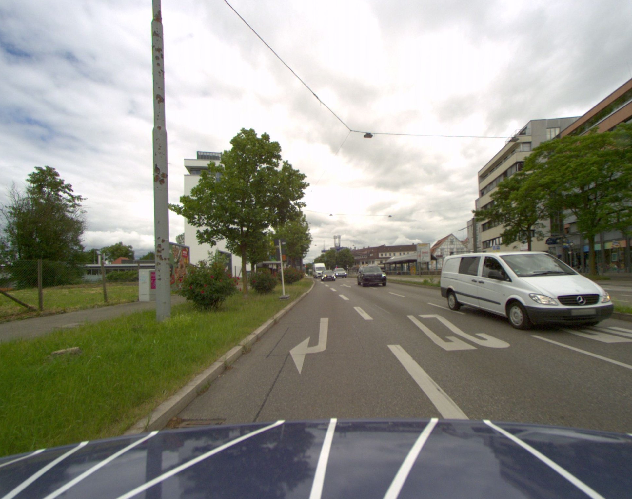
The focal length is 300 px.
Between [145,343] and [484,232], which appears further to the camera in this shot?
[484,232]

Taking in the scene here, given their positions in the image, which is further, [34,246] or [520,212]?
[34,246]

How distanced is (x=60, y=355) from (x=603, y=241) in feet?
151

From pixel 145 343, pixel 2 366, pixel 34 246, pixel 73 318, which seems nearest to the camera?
pixel 2 366

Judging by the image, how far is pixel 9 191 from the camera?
3488 cm

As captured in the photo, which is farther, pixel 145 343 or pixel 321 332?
pixel 321 332

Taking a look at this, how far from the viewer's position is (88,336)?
6.71 metres

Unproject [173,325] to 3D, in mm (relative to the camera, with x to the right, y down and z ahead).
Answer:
(-3293, 1803, 7102)

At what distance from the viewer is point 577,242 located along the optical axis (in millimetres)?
39927

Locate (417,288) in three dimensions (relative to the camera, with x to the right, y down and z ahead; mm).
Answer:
(7217, 2777, 20344)

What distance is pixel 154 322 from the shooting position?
8.54 metres

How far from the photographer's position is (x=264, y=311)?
11163 millimetres

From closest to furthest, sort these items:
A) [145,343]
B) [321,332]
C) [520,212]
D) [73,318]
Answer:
[145,343] < [321,332] < [73,318] < [520,212]

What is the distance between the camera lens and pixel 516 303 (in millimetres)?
6794

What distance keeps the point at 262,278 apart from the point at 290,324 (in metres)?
8.77

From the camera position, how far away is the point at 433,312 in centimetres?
1020

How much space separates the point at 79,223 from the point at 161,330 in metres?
44.4

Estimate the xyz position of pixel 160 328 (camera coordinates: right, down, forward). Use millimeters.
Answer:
(-3746, 1931, 7414)

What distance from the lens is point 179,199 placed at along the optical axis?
50.7 feet

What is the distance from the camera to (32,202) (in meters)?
34.6

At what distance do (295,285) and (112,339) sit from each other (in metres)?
19.6

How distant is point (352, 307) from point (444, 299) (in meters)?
3.79

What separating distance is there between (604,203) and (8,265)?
56663mm
